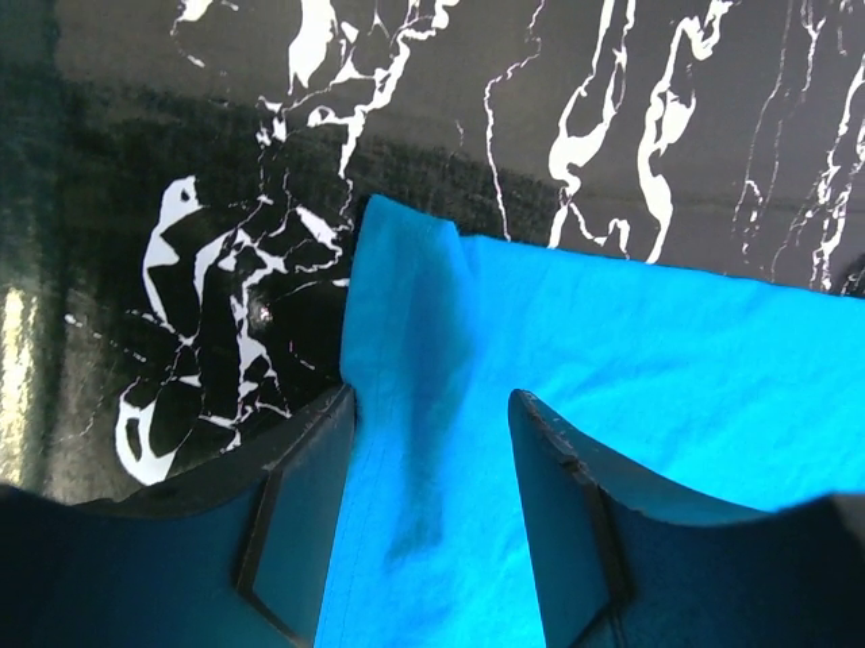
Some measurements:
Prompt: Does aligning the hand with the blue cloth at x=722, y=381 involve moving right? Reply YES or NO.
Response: YES

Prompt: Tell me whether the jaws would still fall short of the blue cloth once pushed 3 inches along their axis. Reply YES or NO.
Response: NO

